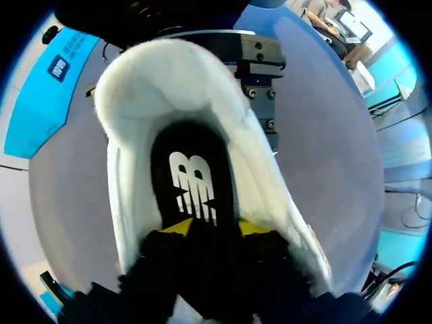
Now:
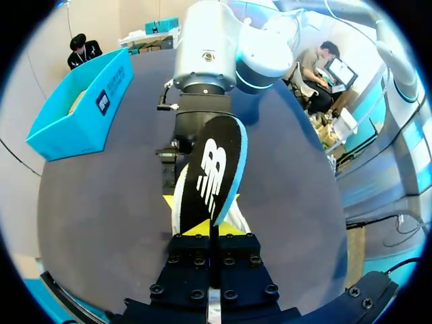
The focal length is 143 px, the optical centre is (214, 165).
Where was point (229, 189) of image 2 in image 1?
moved
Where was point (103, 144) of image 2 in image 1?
[65, 115]
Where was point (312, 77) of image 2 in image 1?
[322, 25]
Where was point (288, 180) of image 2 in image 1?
[335, 128]
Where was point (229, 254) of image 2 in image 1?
on the gripper
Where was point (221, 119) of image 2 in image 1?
moved
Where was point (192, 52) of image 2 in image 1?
out of view
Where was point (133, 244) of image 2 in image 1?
[109, 248]
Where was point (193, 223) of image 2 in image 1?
moved
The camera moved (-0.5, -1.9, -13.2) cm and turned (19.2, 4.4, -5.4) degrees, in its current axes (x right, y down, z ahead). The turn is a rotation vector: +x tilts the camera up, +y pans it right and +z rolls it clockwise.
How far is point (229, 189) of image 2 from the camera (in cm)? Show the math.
Match in image 1: it moved, so can't triangulate
Depth by eye ≈ 9.6 cm
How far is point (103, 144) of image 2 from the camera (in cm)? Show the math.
Match in image 1: (65, 115)
Lens distortion: too large to triangulate
Depth by eye ≈ 27.7 cm
